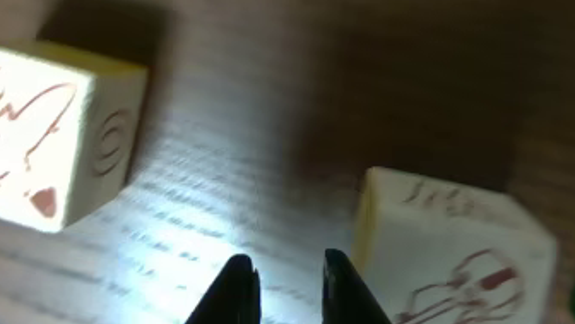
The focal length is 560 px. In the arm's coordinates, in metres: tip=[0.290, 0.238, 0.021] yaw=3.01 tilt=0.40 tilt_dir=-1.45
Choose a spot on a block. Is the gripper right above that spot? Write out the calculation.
Block: pixel (36, 105)
Going straight down, the gripper lands at: (292, 243)
Error right in the picture ≈ -0.044 m
Error up in the picture ≈ 0.034 m
Picture right, in the arm's axes = (cos(yaw), sin(yaw)) = (cos(3.01), sin(3.01)) = (-0.991, 0.131)
Picture up, in the arm's axes = (-sin(yaw), cos(yaw)) = (-0.131, -0.991)
Move = error right * picture right + error up * picture up = -0.044 * (-0.991, 0.131) + 0.034 * (-0.131, -0.991) = (0.039, -0.039) m
New position = tip + move = (0.290, 0.238) + (0.039, -0.039) = (0.329, 0.199) m
Length of the move = sqrt(0.039^2 + (-0.039)^2) = 0.055 m
Lined up (within 0.02 m)? 0.055 >= 0.02, so no
